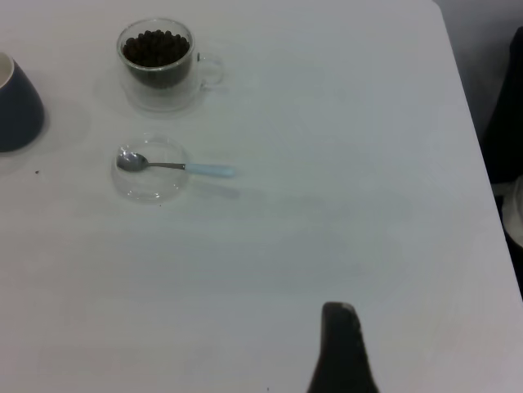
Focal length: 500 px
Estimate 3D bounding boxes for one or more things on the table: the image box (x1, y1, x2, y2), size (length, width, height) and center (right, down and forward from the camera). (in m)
1. clear glass mug: [117, 18, 223, 112], [0.129, 0.099, 0.077], [-0.109, -0.170, 0.609] m

